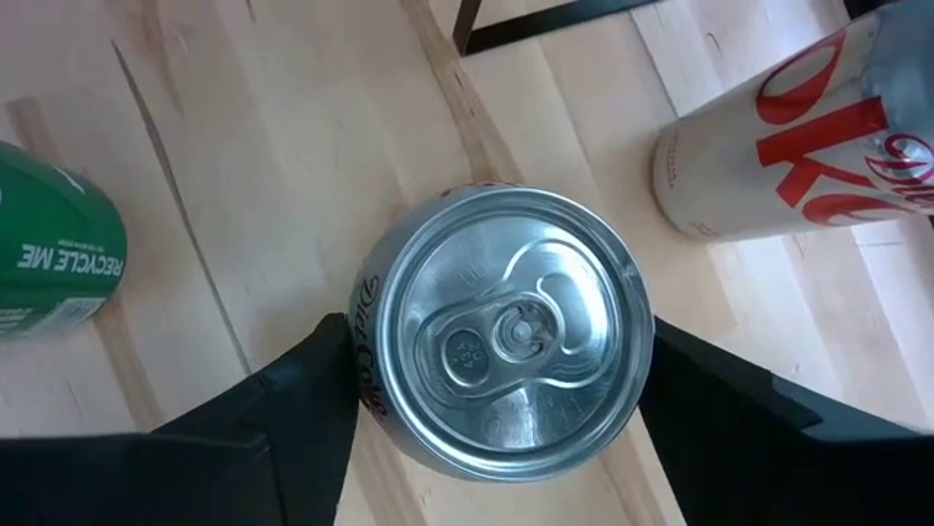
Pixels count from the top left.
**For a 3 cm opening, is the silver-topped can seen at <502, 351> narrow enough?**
No

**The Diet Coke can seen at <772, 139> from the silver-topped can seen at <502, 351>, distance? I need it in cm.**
~13.0 cm

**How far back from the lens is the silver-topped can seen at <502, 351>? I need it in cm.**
~8.9 cm

